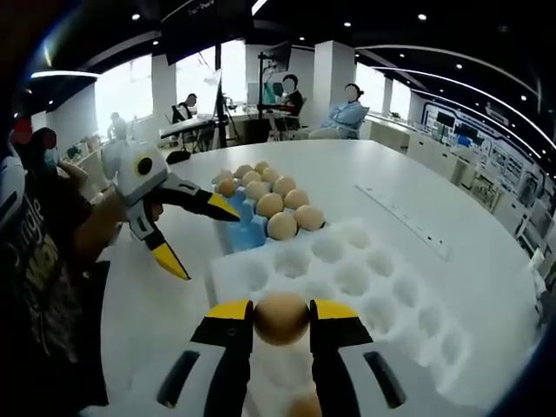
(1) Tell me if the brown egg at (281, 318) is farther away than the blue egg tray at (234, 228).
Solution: Nope.
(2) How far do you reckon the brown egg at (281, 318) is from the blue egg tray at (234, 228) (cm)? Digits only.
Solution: 18.1
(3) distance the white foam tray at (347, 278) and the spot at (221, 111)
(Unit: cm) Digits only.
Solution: 95.0
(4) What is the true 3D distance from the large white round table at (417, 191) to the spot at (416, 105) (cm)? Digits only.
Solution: 806.1
